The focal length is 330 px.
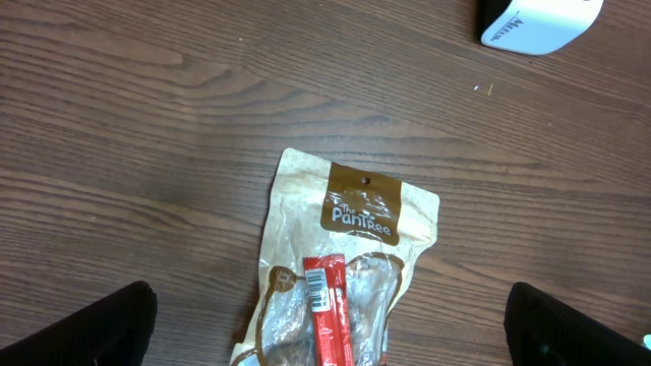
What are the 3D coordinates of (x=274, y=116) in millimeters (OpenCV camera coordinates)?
(-46, -59, 289)

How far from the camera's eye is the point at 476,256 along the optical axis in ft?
1.072

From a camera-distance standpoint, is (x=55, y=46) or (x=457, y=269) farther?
(x=457, y=269)

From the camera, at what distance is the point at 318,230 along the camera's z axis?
267mm

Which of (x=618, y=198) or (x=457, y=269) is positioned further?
(x=618, y=198)

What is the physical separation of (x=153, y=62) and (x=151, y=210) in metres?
0.122

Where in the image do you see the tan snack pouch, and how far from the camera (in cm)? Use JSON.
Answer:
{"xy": [350, 263], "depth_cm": 27.1}

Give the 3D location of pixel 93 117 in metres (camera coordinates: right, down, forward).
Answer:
(-0.184, -0.053, 0.258)

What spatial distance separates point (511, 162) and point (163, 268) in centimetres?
34.4

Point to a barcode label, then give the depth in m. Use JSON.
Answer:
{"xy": [328, 306], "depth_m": 0.261}

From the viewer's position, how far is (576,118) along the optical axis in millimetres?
361

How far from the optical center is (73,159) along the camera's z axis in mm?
254

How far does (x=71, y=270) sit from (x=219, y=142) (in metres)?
0.148

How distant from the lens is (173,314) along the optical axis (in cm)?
26.5

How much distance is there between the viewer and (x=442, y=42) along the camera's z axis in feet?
1.079

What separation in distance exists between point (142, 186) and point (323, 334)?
0.186m

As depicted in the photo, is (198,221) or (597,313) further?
(597,313)

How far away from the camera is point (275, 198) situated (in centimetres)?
27.1

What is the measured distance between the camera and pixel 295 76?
295 mm
